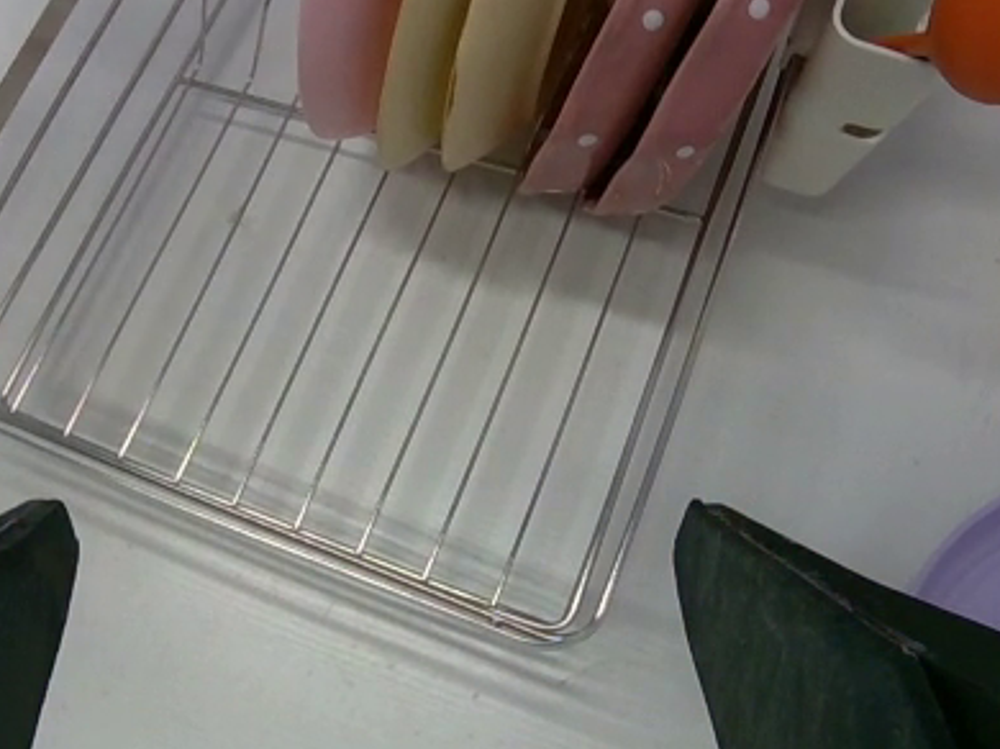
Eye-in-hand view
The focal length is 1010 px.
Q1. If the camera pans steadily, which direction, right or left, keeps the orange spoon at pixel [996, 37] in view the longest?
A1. right

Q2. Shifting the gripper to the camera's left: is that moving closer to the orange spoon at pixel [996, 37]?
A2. no

